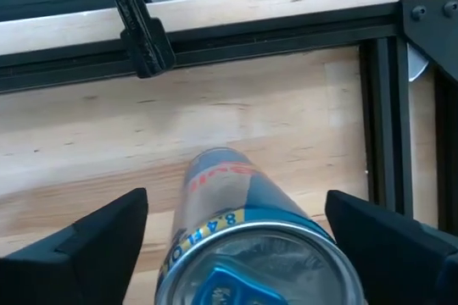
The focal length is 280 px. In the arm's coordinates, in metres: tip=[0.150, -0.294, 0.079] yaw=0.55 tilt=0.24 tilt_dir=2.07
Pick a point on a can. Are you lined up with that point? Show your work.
Can: pixel (253, 255)
Where the gripper would land: (244, 198)
Gap right in the image ≈ -0.003 m
Gap up in the image ≈ -0.003 m
Image right, in the arm's axes = (cos(yaw), sin(yaw)) = (cos(0.55), sin(0.55)) = (0.853, 0.523)
Image up, in the arm's axes = (-sin(yaw), cos(yaw)) = (-0.523, 0.853)
Move = gap right × image right + gap up × image up = -0.003 × (0.853, 0.523) + (-0.003) × (-0.523, 0.853) = (-0.001, -0.004) m
New position = tip + move = (0.150, -0.294) + (-0.001, -0.004) = (0.149, -0.298) m
Distance to move = √((-0.001)² + (-0.004)²) = 0.004 m
Lined up (within 0.02 m)? 0.004 < 0.02, so yes
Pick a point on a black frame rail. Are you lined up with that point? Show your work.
Black frame rail: pixel (434, 24)
Where the gripper would land: (244, 198)
Gap right in the image ≈ 0.123 m
Gap up in the image ≈ 0.090 m
Image right, in the arm's axes = (cos(yaw), sin(yaw)) = (cos(0.55), sin(0.55)) = (0.853, 0.523)
Image up, in the arm's axes = (-sin(yaw), cos(yaw)) = (-0.523, 0.853)
Move = gap right × image right + gap up × image up = 0.123 × (0.853, 0.523) + 0.090 × (-0.523, 0.853) = (0.058, 0.141) m
New position = tip + move = (0.150, -0.294) + (0.058, 0.141) = (0.208, -0.153) m
Distance to move = √(0.058² + 0.141²) = 0.152 m
Lined up (within 0.02 m)? 0.152 ≥ 0.02, so no
